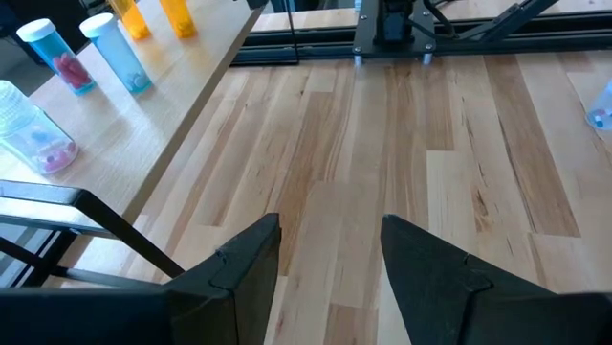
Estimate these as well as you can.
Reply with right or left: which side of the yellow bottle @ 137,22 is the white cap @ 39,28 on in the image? left
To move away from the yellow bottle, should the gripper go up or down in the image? down
